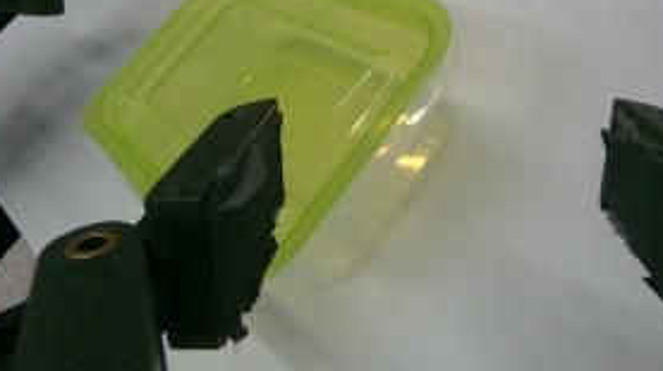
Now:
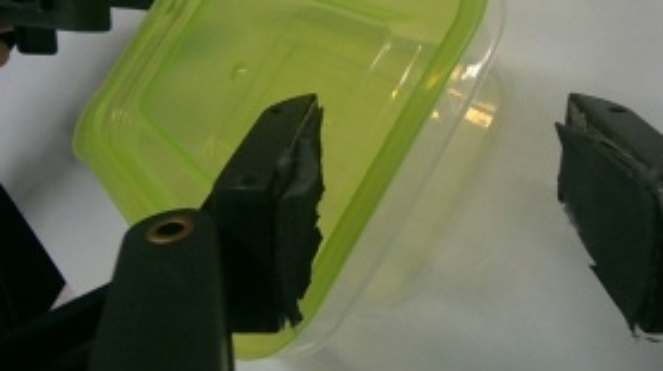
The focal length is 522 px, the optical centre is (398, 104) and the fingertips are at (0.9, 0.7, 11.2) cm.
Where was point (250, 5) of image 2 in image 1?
[257, 27]
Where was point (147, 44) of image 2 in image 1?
[159, 47]
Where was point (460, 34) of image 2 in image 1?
[422, 73]
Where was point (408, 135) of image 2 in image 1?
[369, 147]
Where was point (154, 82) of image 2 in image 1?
[164, 78]
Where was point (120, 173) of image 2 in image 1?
[125, 147]
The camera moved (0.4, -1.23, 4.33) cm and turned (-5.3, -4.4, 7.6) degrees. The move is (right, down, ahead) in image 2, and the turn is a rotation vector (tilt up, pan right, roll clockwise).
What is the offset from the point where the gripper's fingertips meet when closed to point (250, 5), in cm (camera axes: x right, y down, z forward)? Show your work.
Same point in image 1: (257, 27)
Lens distortion: small
Without the rotation = (257, 27) rotated by (5.3, 4.4, -7.6) degrees = (285, -4)
Parallax in x = 285 − 250 = 35 px
Pixels from centre = 285 − 398 = -113 px
Depth = (focal length × move right − pixels from centre × move ahead) / parallax = (522 × 0.4 − (-113) × 4.33) / 35 = (208.8 − (-489.29)) / 35 = 698.09 / 35 = 19.9 cm
Right of the camera = (x − centre x) × depth / focal length = (250 − 398) × 19.9 / 522 = -5.6 cm
Down from the camera = (y − centre y) × depth / focal length = (5 − 104) × 19.9 / 522 = -3.8 cm
Offset = (right, down, depth) − fingertips = (-5.6, -3.8, 19.9) − (0.9, 0.7, 11.2) = (-6.5, -4.5, 8.7) cm
Between the fingers? no
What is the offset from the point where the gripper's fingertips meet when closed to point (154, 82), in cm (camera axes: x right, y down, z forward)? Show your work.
Same point in image 1: (164, 78)
Lens distortion: small
Without the rotation = (164, 78) rotated by (5.3, 4.4, -7.6) degrees = (205, 59)
Parallax in x = 205 − 154 = 51 px
Pixels from centre = 205 − 398 = -193 px
Depth = (focal length × move right − pixels from centre × move ahead) / parallax = (522 × 0.4 − (-193) × 4.33) / 51 = (208.8 − (-835.69)) / 51 = 1044.49 / 51 = 20.5 cm
Right of the camera = (x − centre x) × depth / focal length = (154 − 398) × 20.5 / 522 = -9.6 cm
Down from the camera = (y − centre y) × depth / focal length = (82 − 104) × 20.5 / 522 = -0.9 cm
Offset = (right, down, depth) − fingertips = (-9.6, -0.9, 20.5) − (0.9, 0.7, 11.2) = (-10.5, -1.6, 9.3) cm
Between the fingers? no
